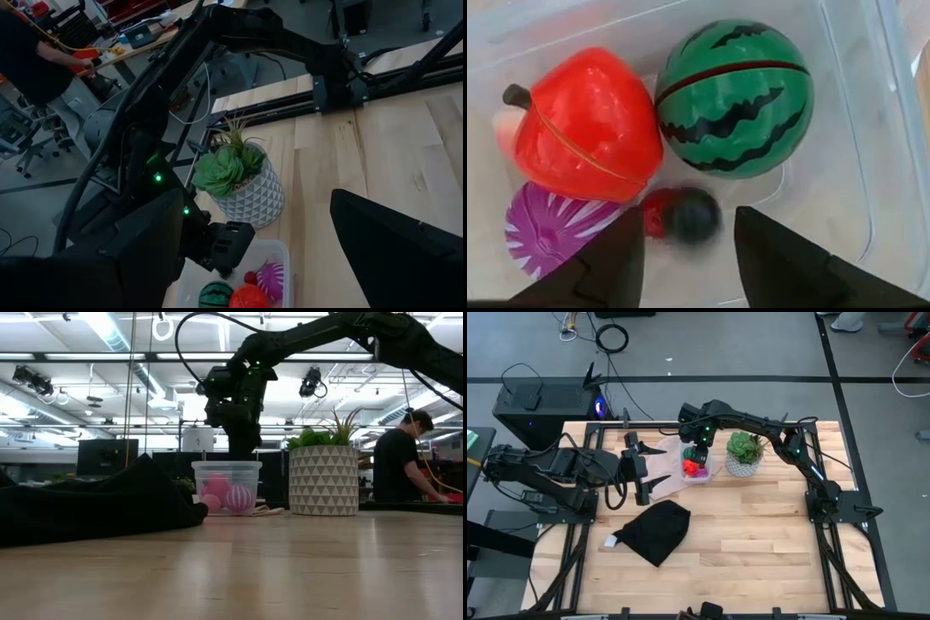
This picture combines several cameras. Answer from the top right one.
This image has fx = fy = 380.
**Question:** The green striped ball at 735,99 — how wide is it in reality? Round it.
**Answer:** Close to 5 cm.

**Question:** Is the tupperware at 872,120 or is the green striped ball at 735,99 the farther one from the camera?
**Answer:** The tupperware is further.

